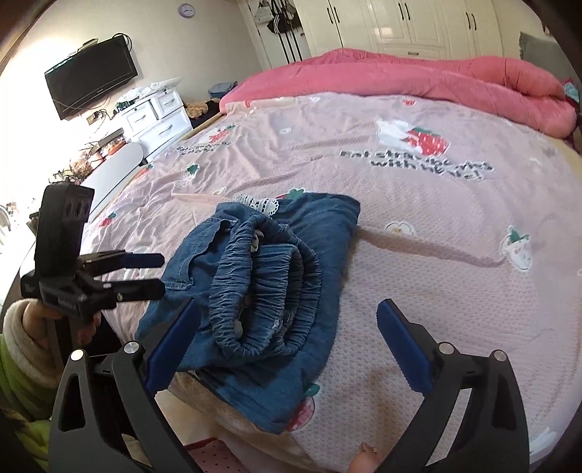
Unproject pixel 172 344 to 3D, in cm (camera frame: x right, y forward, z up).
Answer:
(-4.8, 7.6, -4.3)

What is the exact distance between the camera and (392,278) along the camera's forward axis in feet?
0.59

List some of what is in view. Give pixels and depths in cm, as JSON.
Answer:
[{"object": "gathered elastic waistband", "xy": [269, 287], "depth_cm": 15.3}, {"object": "bed", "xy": [418, 226], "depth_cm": 20.9}]

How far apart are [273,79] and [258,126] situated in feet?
1.33

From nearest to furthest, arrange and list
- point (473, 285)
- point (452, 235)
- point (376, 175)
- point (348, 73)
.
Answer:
point (473, 285) < point (452, 235) < point (376, 175) < point (348, 73)

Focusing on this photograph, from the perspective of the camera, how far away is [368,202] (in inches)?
10.15

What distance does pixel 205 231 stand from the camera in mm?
206

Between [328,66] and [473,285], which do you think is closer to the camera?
[473,285]

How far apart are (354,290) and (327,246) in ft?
0.15

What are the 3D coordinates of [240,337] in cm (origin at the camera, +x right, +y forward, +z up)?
(-3.3, 13.7, -6.5)

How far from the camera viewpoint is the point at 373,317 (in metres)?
0.16

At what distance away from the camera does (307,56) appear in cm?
236.8

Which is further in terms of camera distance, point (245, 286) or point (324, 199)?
point (324, 199)

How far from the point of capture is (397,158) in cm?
30.4

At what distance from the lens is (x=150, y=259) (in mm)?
232

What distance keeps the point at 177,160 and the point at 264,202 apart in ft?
1.62

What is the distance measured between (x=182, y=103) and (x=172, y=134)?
28.6 centimetres

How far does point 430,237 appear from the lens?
19.3 centimetres
